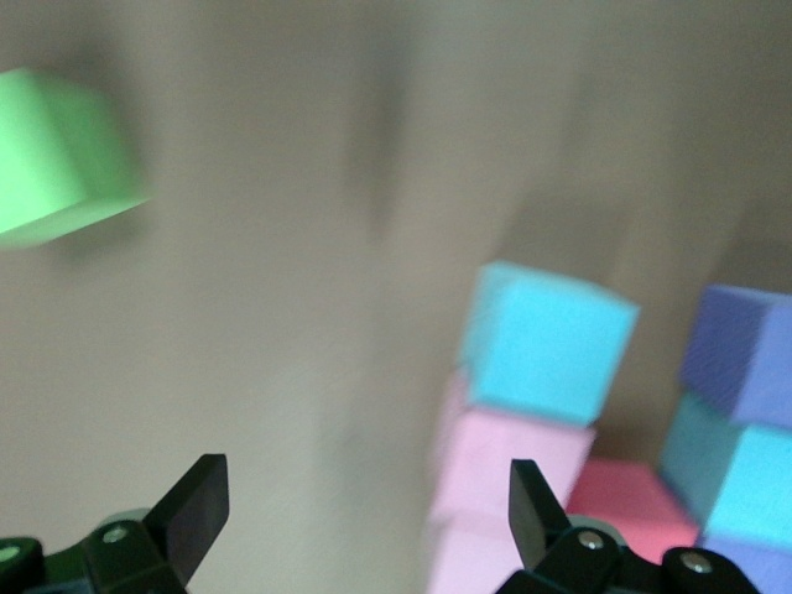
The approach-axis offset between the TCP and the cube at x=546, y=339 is 5.8 centimeters.
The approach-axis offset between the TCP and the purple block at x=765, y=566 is 7.2 centimeters.
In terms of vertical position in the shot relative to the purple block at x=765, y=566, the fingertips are further up.
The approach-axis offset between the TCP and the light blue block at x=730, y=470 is 6.4 centimeters.
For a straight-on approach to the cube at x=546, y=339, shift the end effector 7.7 centimeters to the right and 4.0 centimeters up.
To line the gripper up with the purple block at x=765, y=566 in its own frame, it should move 19.6 centimeters to the right and 7.8 centimeters down.
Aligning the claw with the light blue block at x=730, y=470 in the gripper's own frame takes 17.0 centimeters to the right and 2.5 centimeters down.
